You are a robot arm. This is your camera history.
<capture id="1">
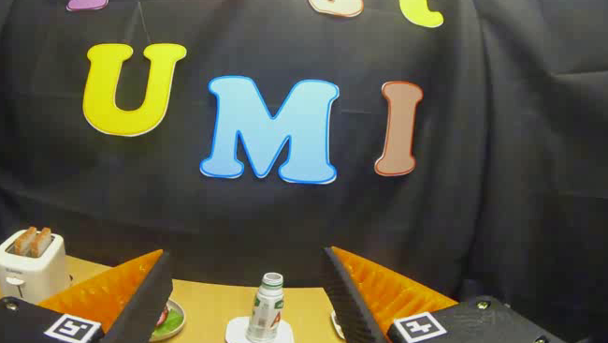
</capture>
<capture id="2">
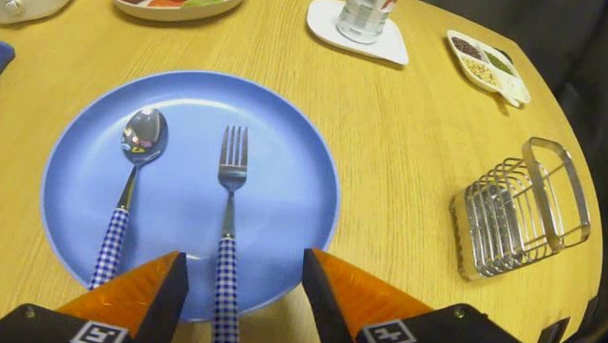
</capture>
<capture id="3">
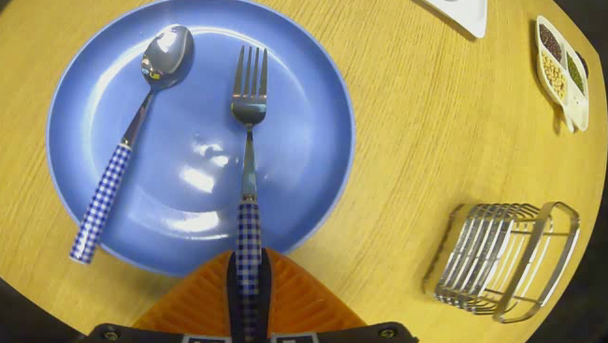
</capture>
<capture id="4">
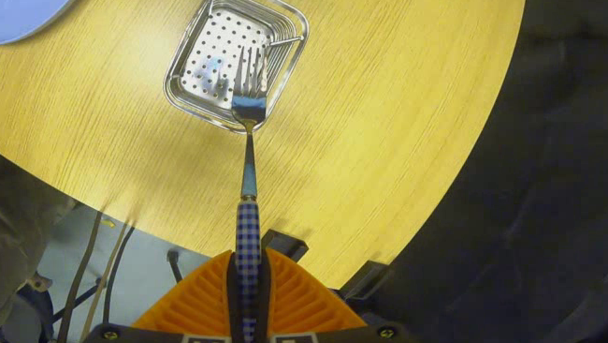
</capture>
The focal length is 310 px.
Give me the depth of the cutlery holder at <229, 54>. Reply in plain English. Looks like 262 mm.
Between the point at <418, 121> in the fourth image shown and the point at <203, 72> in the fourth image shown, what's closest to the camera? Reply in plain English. I'd say the point at <203, 72> in the fourth image shown.
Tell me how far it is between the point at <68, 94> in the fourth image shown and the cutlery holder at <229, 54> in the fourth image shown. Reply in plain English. Just about 175 mm.
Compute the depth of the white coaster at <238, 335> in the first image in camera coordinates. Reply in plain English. The depth is 544 mm.
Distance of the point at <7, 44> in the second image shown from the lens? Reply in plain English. I'd say 212 mm.
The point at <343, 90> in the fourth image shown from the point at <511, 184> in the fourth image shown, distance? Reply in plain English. They're about 291 mm apart.
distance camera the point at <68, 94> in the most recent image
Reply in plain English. It's 233 mm away.
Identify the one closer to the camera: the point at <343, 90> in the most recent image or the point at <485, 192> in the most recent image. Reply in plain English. The point at <343, 90> in the most recent image sits closer.
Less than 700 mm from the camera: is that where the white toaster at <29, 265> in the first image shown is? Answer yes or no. Yes
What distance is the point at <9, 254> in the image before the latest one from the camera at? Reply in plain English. Looks like 163 mm.
